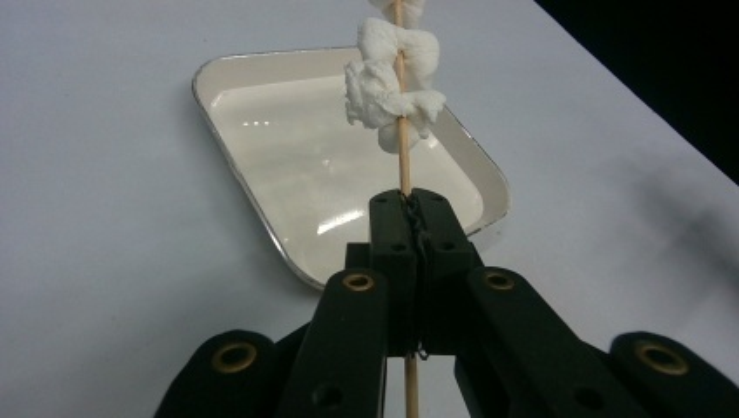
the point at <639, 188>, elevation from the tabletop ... 0 in.
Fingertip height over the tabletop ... 3 in.
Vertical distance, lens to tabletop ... 6 in.
